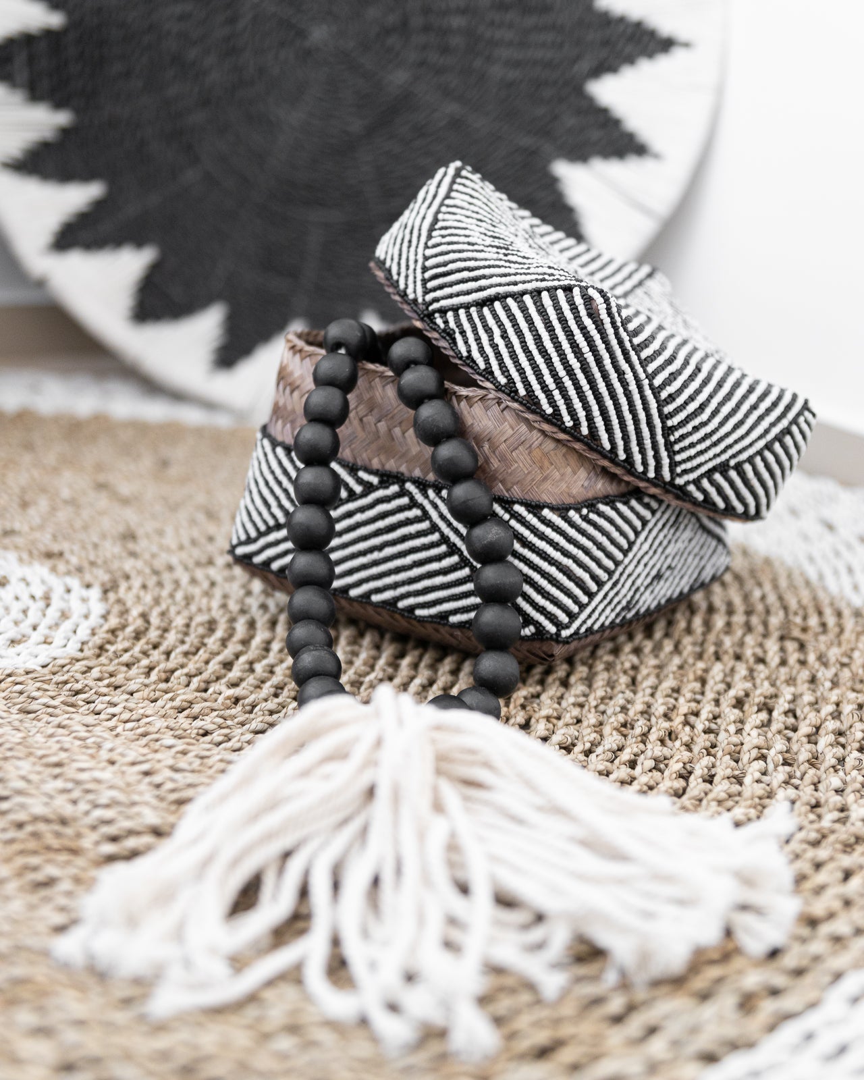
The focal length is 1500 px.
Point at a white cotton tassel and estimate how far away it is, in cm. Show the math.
Pixel: (426, 876)
Edge pixels: (86, 898), (783, 860)
Span in the image = √((783 − 86)² + (898 − 860)²) = 698 px
Physical span ≈ 21.4 cm
Distance = focal length × physical span ÷ span in the image = 1500 × 21.4 ÷ 698 = 46.0 cm
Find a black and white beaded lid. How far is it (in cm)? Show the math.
Pixel: (590, 347)
Edge pixels: (402, 217), (781, 483)
Span in the image = √((781 − 402)² + (483 − 217)²) = 463 px
Physical span ≈ 18.1 cm
Distance = focal length × physical span ÷ span in the image = 1500 × 18.1 ÷ 463 = 58.6 cm
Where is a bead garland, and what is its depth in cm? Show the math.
Pixel: (460, 507)
Edge pixels: (347, 318), (441, 707)
Span in the image = √((441 − 347)² + (707 − 318)²) = 400 px
Physical span ≈ 15.4 cm
Distance = focal length × physical span ÷ span in the image = 1500 × 15.4 ÷ 400 = 57.8 cm
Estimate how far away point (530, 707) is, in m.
0.589
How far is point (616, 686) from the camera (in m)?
0.606
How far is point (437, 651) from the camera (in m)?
0.628
